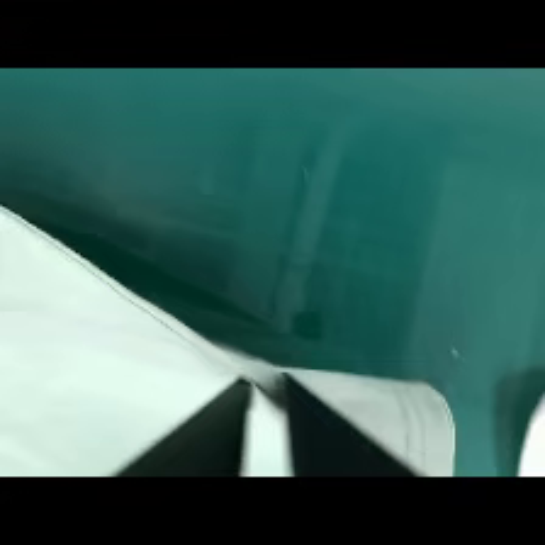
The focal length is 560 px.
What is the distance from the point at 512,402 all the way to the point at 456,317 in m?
0.073

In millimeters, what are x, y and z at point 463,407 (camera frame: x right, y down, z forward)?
(160, 74, 394)

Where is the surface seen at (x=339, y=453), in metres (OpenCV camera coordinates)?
(0.021, 0.031, 0.113)

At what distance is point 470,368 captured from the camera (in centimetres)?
39.2

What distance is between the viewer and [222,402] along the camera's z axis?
14.2cm

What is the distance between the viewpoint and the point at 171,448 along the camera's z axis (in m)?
0.115

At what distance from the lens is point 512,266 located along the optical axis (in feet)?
1.280

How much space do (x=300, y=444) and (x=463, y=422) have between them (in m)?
0.307

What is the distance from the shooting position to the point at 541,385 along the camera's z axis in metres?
0.396

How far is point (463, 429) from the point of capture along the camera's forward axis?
395 mm

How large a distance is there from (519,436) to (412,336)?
0.105 m

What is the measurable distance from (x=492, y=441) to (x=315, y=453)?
0.328 metres

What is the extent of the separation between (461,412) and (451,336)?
54 millimetres

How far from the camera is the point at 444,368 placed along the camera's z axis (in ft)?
1.285

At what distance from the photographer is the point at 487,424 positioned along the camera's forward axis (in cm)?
39.5

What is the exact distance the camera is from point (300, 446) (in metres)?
0.129

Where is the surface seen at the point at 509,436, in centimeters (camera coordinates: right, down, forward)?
(19.3, 9.5, 39.5)
